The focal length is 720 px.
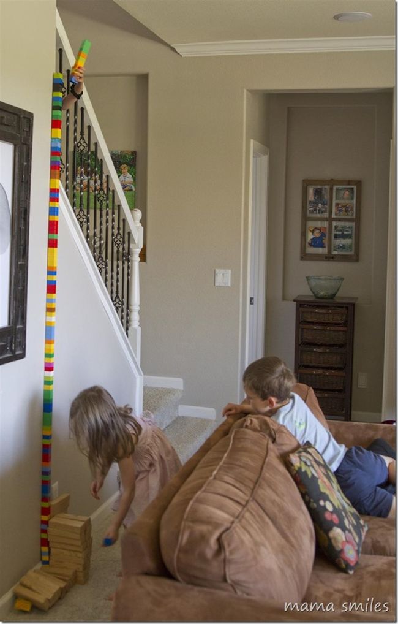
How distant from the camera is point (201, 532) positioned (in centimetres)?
161

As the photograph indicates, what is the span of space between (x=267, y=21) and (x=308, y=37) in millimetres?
480

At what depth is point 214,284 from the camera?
17.3 feet

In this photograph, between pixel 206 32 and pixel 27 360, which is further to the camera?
pixel 206 32

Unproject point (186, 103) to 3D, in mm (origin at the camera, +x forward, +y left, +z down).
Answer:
(5203, 91, -1511)

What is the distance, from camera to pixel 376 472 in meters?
2.90

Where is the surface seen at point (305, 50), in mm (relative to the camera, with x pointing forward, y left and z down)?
(4969, -735, -1807)

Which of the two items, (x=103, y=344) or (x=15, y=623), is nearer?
(x=15, y=623)

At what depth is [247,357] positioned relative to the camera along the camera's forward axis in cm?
564

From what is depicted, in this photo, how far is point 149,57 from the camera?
523 cm

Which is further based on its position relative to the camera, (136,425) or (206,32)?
(206,32)

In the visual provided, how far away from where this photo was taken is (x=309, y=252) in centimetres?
646

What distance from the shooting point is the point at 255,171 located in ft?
20.2

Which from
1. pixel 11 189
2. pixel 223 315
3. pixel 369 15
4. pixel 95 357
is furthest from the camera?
pixel 223 315

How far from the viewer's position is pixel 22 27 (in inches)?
106

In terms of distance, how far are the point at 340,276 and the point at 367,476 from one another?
12.1ft

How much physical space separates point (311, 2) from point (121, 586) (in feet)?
11.6

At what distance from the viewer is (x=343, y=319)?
19.3 feet

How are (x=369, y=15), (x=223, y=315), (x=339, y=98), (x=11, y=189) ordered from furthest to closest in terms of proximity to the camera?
(x=339, y=98), (x=223, y=315), (x=369, y=15), (x=11, y=189)

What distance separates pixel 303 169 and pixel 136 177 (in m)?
1.73

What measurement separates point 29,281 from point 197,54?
2.95 metres

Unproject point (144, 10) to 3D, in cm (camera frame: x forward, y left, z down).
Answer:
(427, 33, -179)

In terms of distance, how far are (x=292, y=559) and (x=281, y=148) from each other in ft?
16.5
